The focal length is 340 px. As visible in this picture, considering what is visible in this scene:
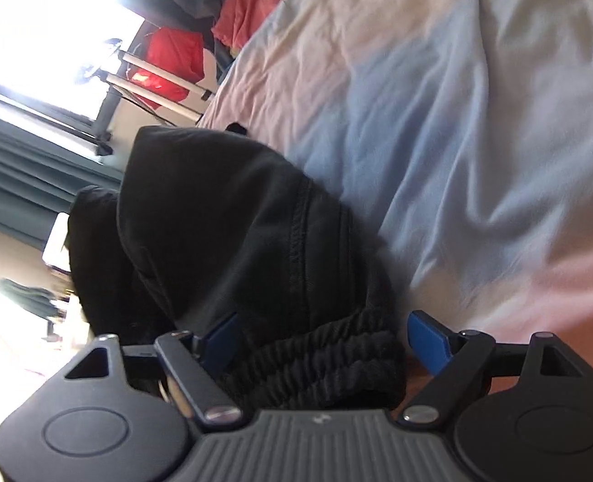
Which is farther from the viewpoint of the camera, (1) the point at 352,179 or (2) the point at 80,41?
(2) the point at 80,41

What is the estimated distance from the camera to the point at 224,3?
1.117m

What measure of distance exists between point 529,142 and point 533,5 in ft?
0.364

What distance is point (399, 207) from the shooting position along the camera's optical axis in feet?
0.649

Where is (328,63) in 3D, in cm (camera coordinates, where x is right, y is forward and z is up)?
(3.1, 32.9, 19.2)

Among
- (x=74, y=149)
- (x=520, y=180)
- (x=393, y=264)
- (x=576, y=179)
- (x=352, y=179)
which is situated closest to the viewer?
(x=576, y=179)

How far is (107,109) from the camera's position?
4.902 ft

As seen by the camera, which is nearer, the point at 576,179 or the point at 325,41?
the point at 576,179

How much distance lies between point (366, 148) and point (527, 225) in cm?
13.6

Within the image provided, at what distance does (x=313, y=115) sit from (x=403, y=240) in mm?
180

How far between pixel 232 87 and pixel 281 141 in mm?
246

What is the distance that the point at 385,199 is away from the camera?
0.686 feet

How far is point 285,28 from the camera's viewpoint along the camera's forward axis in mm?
451

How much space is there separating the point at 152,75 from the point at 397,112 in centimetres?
119.1

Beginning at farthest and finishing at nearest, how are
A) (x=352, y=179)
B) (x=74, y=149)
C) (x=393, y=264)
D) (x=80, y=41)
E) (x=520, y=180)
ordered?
1. (x=74, y=149)
2. (x=80, y=41)
3. (x=352, y=179)
4. (x=393, y=264)
5. (x=520, y=180)

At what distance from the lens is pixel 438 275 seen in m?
0.162

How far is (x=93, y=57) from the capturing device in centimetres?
93.0

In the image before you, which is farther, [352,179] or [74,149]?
[74,149]

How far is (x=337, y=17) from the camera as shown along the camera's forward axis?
1.153 ft

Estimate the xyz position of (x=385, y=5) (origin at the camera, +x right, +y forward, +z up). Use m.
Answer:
(0.087, 0.282, 0.246)

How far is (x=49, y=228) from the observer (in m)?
1.690

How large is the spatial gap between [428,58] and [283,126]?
18.7 centimetres

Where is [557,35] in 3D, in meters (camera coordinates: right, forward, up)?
(0.149, 0.125, 0.122)
